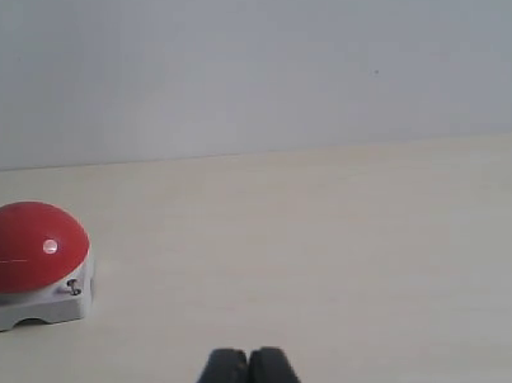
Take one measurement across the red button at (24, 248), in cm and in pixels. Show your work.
Physical span ≈ 8.7 cm
Edge pixels: (17, 202), (35, 320)
Span in the image = sqrt((35 - 17)^2 + (320 - 202)^2) = 119 px
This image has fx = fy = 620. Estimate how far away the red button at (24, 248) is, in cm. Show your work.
Depth = focal length * physical span / span in the image = 620 * 8.7 / 119 = 45.3 cm
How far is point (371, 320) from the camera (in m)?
0.426
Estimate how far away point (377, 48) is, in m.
0.620
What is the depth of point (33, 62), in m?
0.649
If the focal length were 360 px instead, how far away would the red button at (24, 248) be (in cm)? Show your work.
Depth = focal length * physical span / span in the image = 360 * 8.7 / 119 = 26.3 cm
